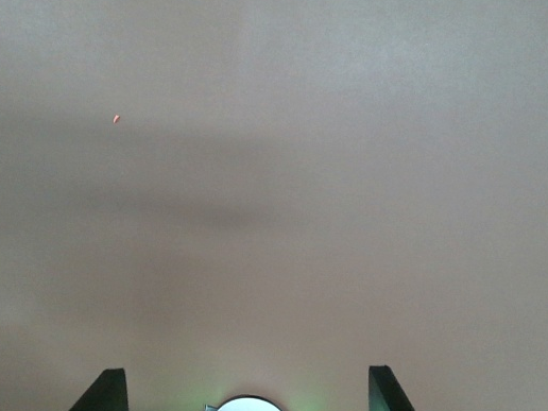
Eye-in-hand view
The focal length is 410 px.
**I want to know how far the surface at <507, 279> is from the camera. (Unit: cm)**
Around 66.4 centimetres

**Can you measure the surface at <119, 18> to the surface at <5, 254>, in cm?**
Around 45.4 centimetres

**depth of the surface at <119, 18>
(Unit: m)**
Around 0.594 metres

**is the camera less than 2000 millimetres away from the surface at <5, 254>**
Yes

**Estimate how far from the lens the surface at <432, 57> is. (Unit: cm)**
Around 57.8 centimetres

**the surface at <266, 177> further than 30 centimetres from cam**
Yes

